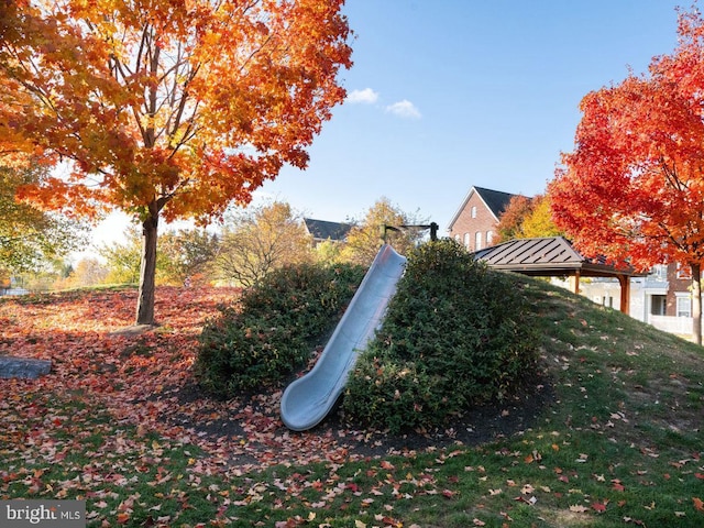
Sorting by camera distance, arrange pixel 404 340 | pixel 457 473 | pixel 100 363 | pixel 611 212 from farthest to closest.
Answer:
pixel 611 212 → pixel 100 363 → pixel 404 340 → pixel 457 473

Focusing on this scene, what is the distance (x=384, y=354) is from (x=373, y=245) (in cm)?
1936

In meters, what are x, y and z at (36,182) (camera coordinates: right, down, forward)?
(-11.04, -2.87, 17.44)

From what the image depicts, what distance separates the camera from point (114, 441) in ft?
19.0

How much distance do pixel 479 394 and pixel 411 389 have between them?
0.98 meters

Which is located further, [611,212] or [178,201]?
[611,212]

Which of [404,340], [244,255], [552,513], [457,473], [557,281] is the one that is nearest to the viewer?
[552,513]

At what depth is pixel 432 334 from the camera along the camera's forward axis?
714 centimetres

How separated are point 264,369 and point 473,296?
3.40m

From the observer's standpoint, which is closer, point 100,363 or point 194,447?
point 194,447

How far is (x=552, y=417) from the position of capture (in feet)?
20.5

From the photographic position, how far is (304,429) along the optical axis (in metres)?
6.25

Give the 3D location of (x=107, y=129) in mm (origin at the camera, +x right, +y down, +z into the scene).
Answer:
(-3652, -2011, 7430)

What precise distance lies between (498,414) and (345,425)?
194 centimetres

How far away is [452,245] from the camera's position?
8797 mm

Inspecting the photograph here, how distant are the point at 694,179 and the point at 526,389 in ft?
25.3

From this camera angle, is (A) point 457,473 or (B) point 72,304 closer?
(A) point 457,473

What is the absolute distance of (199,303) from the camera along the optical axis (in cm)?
1290

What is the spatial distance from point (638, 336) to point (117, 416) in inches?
340

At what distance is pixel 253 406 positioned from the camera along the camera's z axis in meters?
6.91

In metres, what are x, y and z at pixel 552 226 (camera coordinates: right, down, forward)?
(11.56, -2.19, 28.67)

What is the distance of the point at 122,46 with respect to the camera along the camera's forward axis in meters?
9.98

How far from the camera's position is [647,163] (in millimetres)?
11703
